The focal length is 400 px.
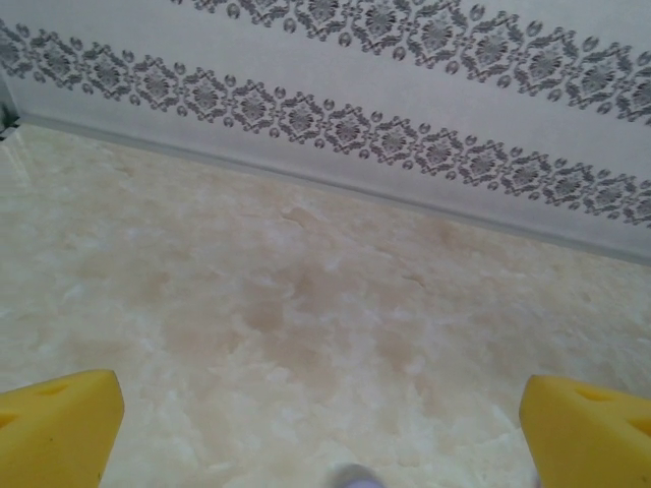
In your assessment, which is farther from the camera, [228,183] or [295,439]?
[228,183]

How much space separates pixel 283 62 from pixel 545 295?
1.360ft

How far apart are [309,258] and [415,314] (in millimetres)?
130

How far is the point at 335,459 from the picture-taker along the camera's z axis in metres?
0.321

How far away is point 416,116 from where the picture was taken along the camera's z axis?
1.563 ft

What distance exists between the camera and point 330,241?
471mm

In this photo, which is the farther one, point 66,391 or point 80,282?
point 80,282

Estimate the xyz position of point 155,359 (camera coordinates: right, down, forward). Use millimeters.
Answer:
(-141, 97, 344)

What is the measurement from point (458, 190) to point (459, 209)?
0.031 meters

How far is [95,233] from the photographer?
415mm

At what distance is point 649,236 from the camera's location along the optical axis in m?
0.565

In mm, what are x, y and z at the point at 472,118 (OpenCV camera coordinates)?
(181, -152, 469)

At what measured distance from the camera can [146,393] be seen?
32.5 cm

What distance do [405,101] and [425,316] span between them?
0.247 m

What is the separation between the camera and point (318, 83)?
0.461m

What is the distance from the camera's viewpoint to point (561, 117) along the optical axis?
1.495 ft

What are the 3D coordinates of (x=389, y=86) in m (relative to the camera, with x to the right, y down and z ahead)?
(0.080, -0.183, 0.454)

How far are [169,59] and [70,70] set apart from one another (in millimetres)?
132

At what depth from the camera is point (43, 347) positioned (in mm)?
332

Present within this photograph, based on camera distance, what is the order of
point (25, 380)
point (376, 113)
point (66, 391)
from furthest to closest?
point (376, 113)
point (25, 380)
point (66, 391)

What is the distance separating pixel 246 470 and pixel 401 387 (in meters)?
0.153

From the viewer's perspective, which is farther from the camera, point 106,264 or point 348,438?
point 106,264

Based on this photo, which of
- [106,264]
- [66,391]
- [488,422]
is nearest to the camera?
[66,391]
